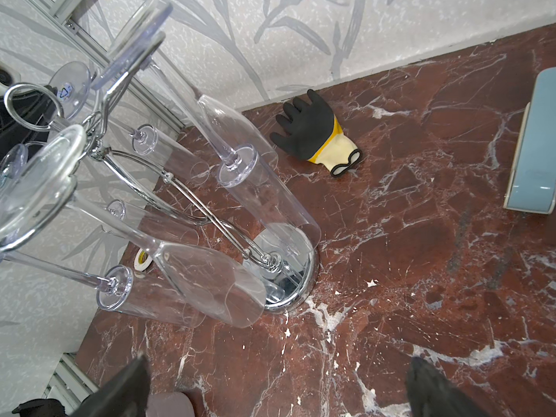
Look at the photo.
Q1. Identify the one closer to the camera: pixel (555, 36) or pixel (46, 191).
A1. pixel (46, 191)

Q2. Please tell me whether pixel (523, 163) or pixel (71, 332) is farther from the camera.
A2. pixel (71, 332)

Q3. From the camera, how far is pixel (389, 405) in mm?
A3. about 294 millimetres

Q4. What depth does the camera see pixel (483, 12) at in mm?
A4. about 444 millimetres

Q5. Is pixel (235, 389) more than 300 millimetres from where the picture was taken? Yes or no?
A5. yes

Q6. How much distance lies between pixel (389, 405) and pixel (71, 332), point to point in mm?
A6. about 822 millimetres

